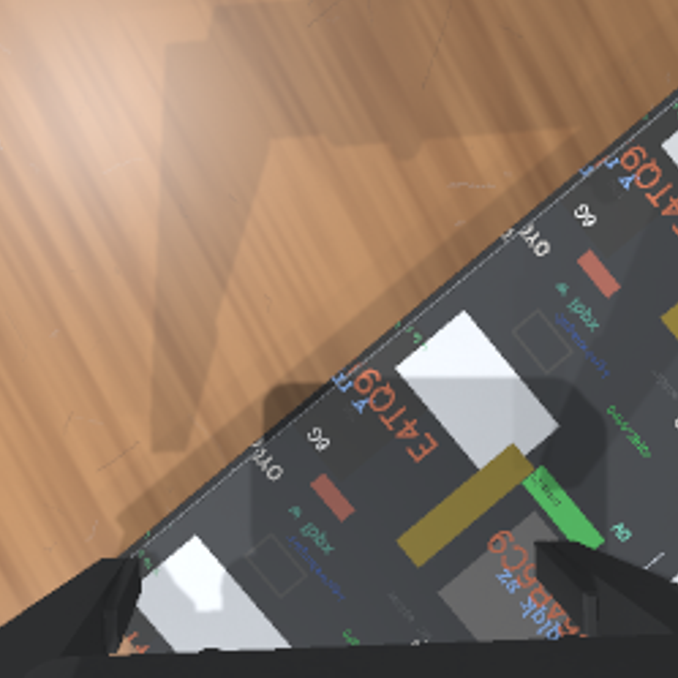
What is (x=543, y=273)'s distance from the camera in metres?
0.143

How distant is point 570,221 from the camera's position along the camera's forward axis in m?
0.143

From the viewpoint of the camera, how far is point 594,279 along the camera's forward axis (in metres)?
0.145

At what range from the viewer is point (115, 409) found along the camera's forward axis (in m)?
0.145

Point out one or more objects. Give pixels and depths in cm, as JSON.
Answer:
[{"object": "book", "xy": [654, 407], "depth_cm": 14.9}]

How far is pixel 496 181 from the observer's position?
15.2 centimetres
